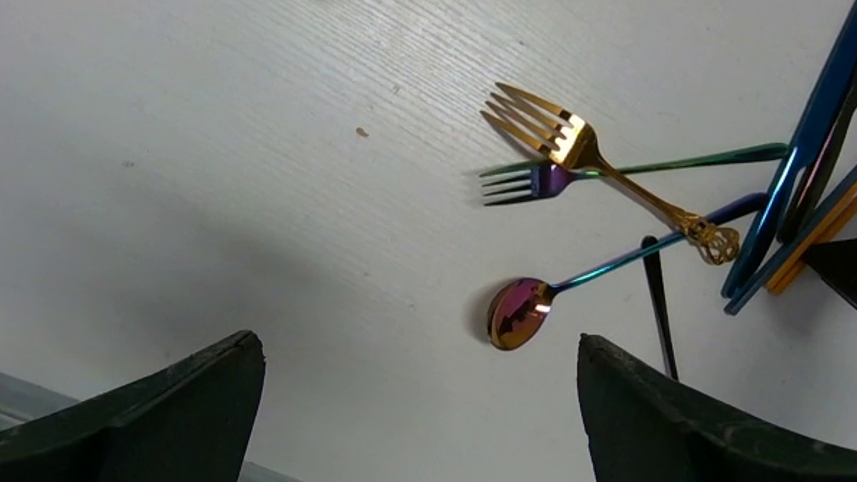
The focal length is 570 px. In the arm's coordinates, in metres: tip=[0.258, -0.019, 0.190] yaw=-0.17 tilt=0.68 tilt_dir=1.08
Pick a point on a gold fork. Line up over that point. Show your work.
Gold fork: pixel (572, 147)
Where the gripper would land: (351, 235)
Error right in the picture ≈ 0.125 m
Error up in the picture ≈ 0.049 m
Picture right, in the arm's axes = (cos(yaw), sin(yaw)) = (cos(-0.17), sin(-0.17)) = (0.986, -0.169)
Picture up, in the arm's axes = (-sin(yaw), cos(yaw)) = (0.169, 0.986)
Move = error right · picture right + error up · picture up = 0.125 · (0.986, -0.169) + 0.049 · (0.169, 0.986) = (0.132, 0.027) m
Target = tip + move = (0.258, -0.019) + (0.132, 0.027) = (0.390, 0.008) m
Length of the move = √(0.132² + 0.027²) = 0.135 m
Lined up already (within 0.02 m)? 0.135 ≥ 0.02, so no
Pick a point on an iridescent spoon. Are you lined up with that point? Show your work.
Iridescent spoon: pixel (520, 313)
Where the gripper would land: (351, 235)
Error right in the picture ≈ 0.094 m
Error up in the picture ≈ -0.047 m
Picture right, in the arm's axes = (cos(yaw), sin(yaw)) = (cos(-0.17), sin(-0.17)) = (0.986, -0.169)
Picture up, in the arm's axes = (-sin(yaw), cos(yaw)) = (0.169, 0.986)
Move = error right · picture right + error up · picture up = 0.094 · (0.986, -0.169) + (-0.047) · (0.169, 0.986) = (0.085, -0.062) m
Target = tip + move = (0.258, -0.019) + (0.085, -0.062) = (0.343, -0.081) m
Length of the move = √(0.085² + (-0.062)²) = 0.105 m
Lined up (within 0.02 m)? 0.105 ≥ 0.02, so no
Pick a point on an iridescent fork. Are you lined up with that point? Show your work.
Iridescent fork: pixel (680, 159)
Where the gripper would land: (351, 235)
Error right in the picture ≈ 0.204 m
Error up in the picture ≈ 0.041 m
Picture right, in the arm's axes = (cos(yaw), sin(yaw)) = (cos(-0.17), sin(-0.17)) = (0.986, -0.169)
Picture up, in the arm's axes = (-sin(yaw), cos(yaw)) = (0.169, 0.986)
Move = error right · picture right + error up · picture up = 0.204 · (0.986, -0.169) + 0.041 · (0.169, 0.986) = (0.208, 0.006) m
Target = tip + move = (0.258, -0.019) + (0.208, 0.006) = (0.466, -0.013) m
Length of the move = √(0.208² + 0.006²) = 0.208 m
Lined up (within 0.02 m)? 0.208 ≥ 0.02, so no
